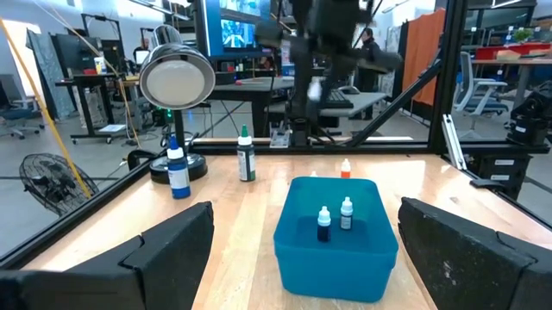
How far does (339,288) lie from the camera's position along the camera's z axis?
29.7 centimetres

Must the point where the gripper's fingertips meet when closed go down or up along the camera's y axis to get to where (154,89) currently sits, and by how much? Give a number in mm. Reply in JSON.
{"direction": "up", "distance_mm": 143}

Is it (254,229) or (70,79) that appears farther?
(70,79)

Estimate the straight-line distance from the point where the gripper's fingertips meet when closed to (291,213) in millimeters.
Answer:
303

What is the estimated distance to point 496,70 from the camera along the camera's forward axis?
3414 millimetres

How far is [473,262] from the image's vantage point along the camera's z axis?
0.229 ft

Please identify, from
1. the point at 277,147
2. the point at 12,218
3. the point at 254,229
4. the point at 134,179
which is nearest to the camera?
the point at 254,229

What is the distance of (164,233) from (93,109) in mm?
4284

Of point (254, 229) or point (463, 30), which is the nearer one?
point (254, 229)

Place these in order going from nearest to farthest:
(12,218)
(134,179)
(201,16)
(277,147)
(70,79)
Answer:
(134,179) < (277,147) < (201,16) < (12,218) < (70,79)

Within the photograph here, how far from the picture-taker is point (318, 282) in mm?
300

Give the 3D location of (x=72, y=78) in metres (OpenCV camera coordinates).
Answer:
(-2.448, -0.938, 3.275)

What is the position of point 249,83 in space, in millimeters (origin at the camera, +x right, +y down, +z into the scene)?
(-140, -360, 1360)

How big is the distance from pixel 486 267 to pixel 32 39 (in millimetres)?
4700

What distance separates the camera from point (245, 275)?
343 millimetres

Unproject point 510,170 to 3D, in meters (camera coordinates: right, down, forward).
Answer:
(0.580, 0.031, 0.692)

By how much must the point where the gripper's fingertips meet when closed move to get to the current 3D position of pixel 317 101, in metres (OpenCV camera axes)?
(0.040, -0.091, 0.246)

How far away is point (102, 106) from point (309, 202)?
400.9 centimetres

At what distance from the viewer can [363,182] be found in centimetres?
41.9

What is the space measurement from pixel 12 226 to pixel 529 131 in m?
2.71

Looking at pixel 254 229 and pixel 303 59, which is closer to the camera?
pixel 303 59

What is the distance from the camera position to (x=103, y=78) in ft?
10.97

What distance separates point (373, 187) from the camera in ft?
1.34

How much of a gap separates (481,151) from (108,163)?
3024 millimetres

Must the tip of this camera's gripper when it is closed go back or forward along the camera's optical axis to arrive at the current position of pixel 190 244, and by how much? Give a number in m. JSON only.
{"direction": "back", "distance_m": 0.026}

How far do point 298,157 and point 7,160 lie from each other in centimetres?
365.3

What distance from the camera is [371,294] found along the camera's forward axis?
0.29 meters
